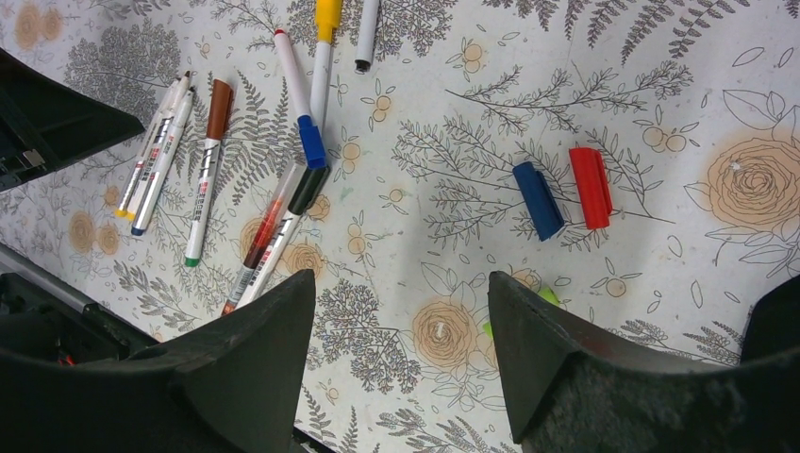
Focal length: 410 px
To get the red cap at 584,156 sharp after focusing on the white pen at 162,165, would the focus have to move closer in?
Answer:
yes
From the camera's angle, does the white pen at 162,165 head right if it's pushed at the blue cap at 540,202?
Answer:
yes
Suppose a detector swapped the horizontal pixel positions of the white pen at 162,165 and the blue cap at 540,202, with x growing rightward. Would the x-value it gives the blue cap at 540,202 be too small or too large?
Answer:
too small
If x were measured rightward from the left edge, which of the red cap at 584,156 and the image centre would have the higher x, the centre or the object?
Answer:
the object
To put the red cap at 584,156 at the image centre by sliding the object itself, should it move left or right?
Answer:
left
